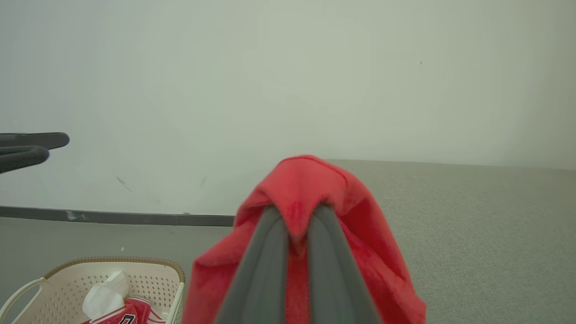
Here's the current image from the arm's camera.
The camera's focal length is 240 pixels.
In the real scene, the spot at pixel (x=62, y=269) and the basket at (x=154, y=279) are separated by 18.6 centimetres, point to point.
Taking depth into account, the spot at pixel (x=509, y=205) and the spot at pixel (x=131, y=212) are 97.8 centimetres apart.
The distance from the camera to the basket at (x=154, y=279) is 52.1 centimetres.
